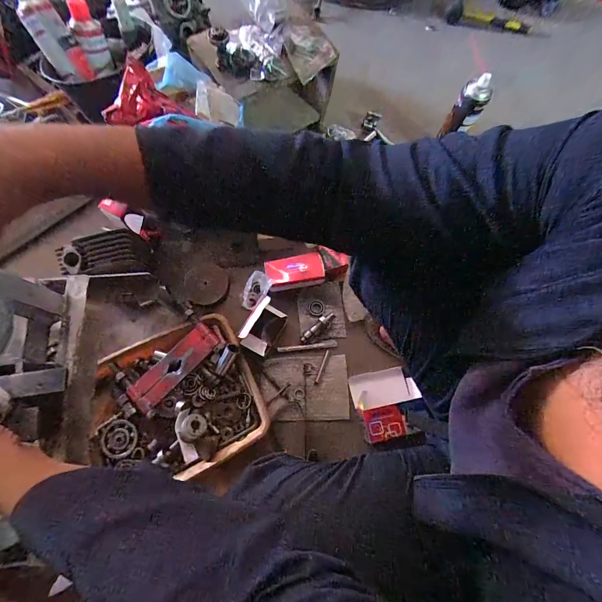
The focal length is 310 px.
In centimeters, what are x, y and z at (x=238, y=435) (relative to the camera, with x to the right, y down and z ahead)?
(-12.9, 27.5, 63.8)

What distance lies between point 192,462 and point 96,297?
38.9 centimetres

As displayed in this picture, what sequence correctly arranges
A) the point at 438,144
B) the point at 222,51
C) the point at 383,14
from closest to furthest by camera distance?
1. the point at 438,144
2. the point at 222,51
3. the point at 383,14

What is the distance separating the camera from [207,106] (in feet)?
1.768

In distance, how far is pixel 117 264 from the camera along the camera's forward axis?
0.621 metres

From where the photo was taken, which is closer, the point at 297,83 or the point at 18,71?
the point at 297,83

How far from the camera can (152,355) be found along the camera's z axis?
66.5 cm

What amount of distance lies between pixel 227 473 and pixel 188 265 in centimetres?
43.7

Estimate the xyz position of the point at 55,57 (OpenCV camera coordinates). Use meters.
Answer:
(-0.498, -0.494, 0.630)

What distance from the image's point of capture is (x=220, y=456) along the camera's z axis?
1.976 feet

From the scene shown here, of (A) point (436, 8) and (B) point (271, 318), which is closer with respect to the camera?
(B) point (271, 318)

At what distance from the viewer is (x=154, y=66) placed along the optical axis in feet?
1.909

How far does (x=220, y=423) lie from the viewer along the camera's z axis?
0.642 meters

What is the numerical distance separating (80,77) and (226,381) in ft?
2.342

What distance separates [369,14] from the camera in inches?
42.85

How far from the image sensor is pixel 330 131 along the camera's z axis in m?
0.839

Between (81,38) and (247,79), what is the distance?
0.346 meters

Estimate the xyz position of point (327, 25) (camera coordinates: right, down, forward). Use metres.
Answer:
(0.091, -0.949, 1.072)

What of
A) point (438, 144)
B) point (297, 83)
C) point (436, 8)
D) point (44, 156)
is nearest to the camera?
point (44, 156)

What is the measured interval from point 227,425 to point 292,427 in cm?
15.2

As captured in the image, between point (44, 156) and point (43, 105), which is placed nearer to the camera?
point (44, 156)

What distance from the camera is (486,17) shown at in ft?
3.584

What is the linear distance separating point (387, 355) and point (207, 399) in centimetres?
39.5
